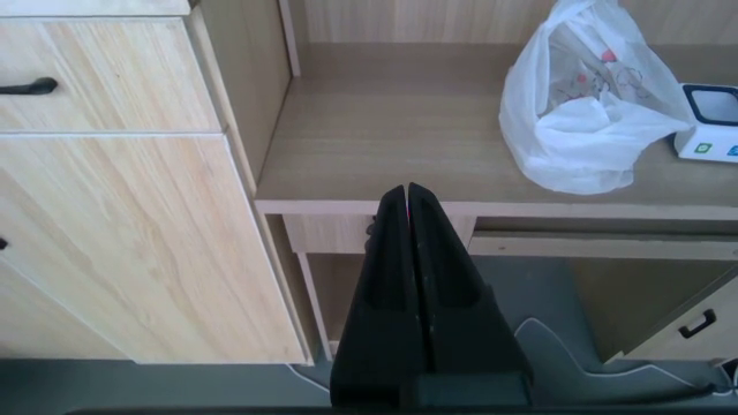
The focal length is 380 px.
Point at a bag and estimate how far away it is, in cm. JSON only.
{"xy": [588, 98], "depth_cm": 46.9}
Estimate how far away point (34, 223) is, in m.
0.521
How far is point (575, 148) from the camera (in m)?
0.465
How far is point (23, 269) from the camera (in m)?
0.609
